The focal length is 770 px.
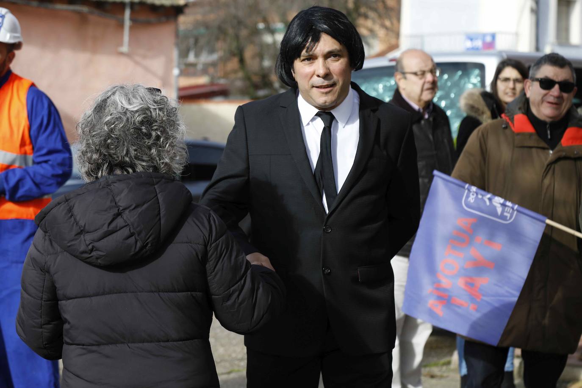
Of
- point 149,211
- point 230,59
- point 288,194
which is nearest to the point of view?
point 149,211

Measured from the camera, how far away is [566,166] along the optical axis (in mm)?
3998

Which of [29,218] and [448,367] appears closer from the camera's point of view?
[29,218]

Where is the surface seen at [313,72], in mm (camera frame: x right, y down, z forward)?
(87, -469, 2959)

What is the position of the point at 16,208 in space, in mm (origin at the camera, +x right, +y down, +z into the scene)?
(-1401, 72, 3918)

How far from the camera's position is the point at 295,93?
315 centimetres

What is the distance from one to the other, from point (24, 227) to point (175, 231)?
1.89 meters

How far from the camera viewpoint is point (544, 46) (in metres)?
27.5

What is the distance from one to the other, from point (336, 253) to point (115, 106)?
1.06 meters

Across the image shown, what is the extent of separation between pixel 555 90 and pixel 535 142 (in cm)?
34

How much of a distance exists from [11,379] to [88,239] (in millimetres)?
2096

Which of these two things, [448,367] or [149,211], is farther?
[448,367]

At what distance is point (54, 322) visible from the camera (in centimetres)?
246

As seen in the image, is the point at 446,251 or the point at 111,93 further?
the point at 446,251

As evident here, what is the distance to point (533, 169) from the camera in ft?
13.2

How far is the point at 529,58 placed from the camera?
6746mm

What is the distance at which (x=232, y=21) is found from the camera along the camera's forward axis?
33.6m

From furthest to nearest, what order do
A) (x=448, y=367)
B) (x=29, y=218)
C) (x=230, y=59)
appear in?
(x=230, y=59)
(x=448, y=367)
(x=29, y=218)

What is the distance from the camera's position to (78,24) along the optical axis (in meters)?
19.9

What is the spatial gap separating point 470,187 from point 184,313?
2.19m

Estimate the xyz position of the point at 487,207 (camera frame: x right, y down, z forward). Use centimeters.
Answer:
(104, 7, 406)

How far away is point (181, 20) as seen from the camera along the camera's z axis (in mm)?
39562

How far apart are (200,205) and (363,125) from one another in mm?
886
